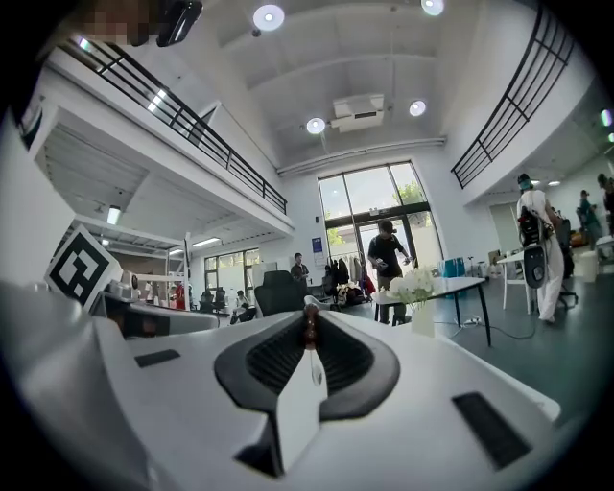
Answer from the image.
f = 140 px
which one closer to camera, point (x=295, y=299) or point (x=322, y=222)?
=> point (x=295, y=299)
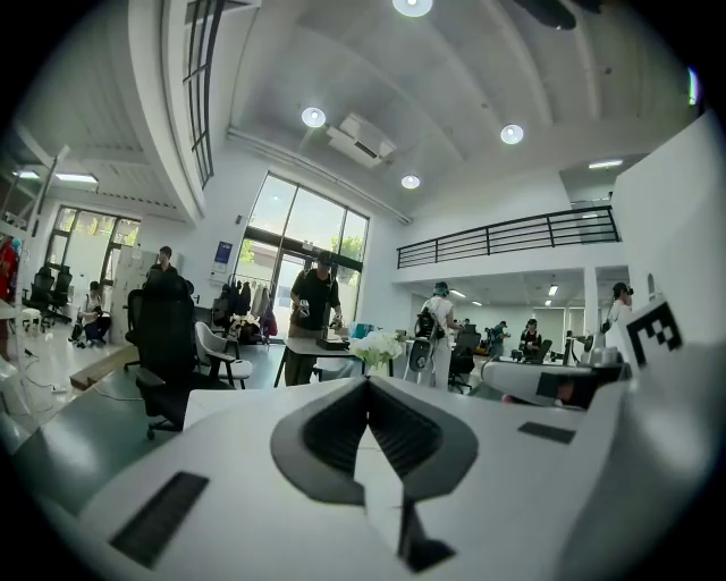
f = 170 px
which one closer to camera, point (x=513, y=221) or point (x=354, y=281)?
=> point (x=513, y=221)
